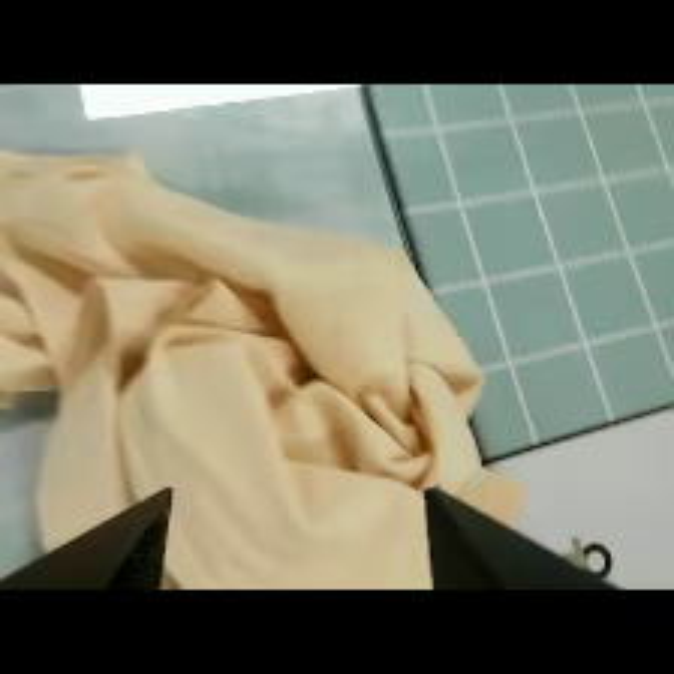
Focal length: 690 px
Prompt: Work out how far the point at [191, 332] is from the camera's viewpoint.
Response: ~31.7 cm.

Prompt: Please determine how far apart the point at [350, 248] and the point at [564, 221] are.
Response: ~15.8 cm.

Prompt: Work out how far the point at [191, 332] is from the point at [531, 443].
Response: ~20.1 cm.

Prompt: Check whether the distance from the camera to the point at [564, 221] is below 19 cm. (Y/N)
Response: N.

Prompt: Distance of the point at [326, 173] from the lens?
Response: ~39.0 cm.

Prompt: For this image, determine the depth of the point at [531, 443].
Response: ~38.6 cm.

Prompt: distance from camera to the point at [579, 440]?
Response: ~39.3 cm.

